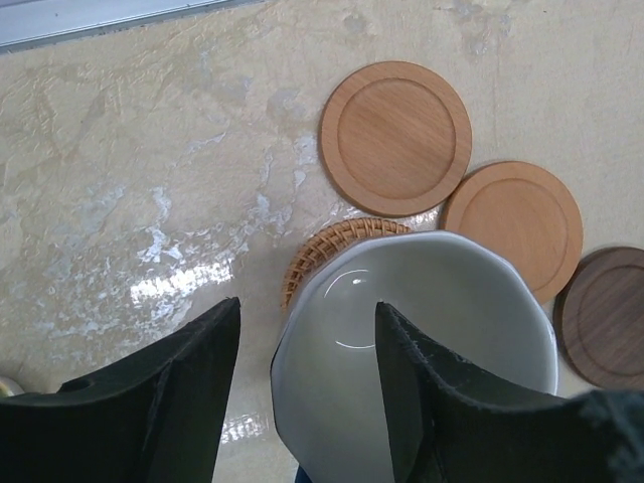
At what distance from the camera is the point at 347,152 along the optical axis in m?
0.224

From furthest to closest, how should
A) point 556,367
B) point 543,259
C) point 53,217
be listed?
point 543,259 > point 53,217 > point 556,367

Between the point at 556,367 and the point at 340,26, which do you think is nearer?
the point at 556,367

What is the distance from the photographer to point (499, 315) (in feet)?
0.414

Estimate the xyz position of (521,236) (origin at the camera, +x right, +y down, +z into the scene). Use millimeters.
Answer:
(116, -5, 234)

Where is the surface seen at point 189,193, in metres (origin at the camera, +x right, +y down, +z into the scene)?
(-0.078, -0.029, 0.220)

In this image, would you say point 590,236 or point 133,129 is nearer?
point 133,129

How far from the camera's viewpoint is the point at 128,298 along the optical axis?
216mm

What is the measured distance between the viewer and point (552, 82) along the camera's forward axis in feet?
0.795

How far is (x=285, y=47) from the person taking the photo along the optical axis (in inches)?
8.86

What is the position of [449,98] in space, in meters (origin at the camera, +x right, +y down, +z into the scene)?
(0.071, -0.086, 0.229)

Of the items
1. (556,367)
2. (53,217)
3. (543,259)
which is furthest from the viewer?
(543,259)

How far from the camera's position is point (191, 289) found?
22.0cm

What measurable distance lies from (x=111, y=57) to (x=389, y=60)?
0.513 feet

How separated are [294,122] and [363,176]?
5.1cm

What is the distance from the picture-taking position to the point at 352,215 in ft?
0.752

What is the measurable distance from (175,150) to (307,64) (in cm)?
9.0

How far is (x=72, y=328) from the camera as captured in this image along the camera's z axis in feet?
0.700

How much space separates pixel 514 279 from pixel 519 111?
0.548 ft

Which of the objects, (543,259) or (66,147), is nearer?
(66,147)

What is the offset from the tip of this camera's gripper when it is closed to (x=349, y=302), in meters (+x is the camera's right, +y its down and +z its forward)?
(0.020, 0.007, 0.067)

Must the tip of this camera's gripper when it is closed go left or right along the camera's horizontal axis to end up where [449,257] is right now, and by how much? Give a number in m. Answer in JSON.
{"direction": "right", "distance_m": 0.046}

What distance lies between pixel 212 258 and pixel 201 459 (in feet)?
0.436

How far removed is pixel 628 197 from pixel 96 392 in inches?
11.78

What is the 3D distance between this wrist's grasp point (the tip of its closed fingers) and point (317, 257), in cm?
7.7

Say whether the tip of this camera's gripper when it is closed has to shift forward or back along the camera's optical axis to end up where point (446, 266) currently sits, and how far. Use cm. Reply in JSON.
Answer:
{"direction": "back", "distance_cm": 1.9}

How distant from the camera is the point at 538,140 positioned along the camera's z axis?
241 millimetres
